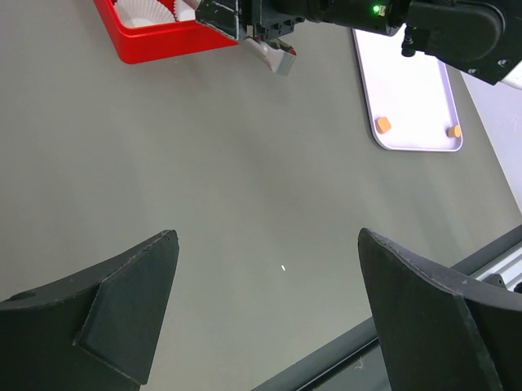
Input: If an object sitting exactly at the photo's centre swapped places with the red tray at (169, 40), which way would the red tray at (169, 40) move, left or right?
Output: right
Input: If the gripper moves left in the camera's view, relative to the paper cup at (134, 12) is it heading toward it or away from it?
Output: toward it
